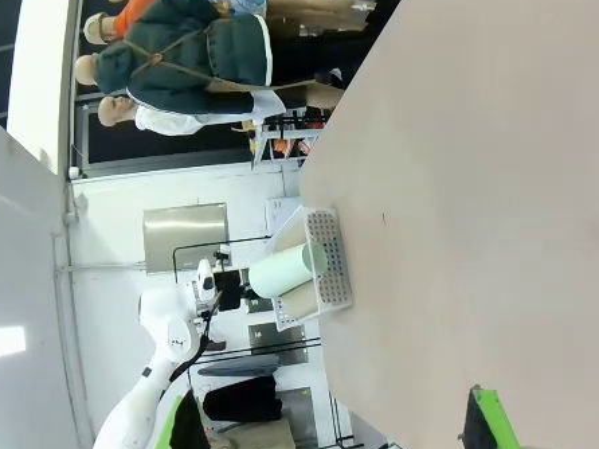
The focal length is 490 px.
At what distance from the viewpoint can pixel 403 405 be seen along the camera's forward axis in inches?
26.87

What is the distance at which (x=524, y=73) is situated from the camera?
1.129 ft

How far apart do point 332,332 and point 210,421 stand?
129.73 inches

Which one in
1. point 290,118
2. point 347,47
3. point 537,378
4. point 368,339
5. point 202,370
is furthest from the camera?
point 202,370

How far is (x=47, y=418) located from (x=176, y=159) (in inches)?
97.98

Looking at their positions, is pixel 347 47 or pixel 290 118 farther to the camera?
pixel 290 118

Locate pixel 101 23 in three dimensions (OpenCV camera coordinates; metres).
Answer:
(-0.969, -0.985, 2.120)

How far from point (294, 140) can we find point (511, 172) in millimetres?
3091

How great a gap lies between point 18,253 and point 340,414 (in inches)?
120.08

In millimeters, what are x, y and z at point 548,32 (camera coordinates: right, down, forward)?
(180, -144, 308)

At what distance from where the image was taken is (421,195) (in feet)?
1.851

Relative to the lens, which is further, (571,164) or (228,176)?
(228,176)

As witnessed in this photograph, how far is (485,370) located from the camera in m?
0.447

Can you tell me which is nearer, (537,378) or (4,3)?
(537,378)

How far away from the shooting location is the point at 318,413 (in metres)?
4.205

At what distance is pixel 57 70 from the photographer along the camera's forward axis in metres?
4.039

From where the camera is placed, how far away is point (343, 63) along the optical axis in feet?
7.175

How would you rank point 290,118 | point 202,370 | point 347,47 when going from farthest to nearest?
point 202,370 → point 290,118 → point 347,47

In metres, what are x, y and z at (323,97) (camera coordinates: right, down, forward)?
(0.123, -0.692, 2.604)

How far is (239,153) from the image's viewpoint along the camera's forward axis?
4460mm

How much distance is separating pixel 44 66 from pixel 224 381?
3.345m

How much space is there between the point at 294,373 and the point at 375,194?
375.4cm

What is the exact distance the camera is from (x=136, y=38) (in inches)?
77.50
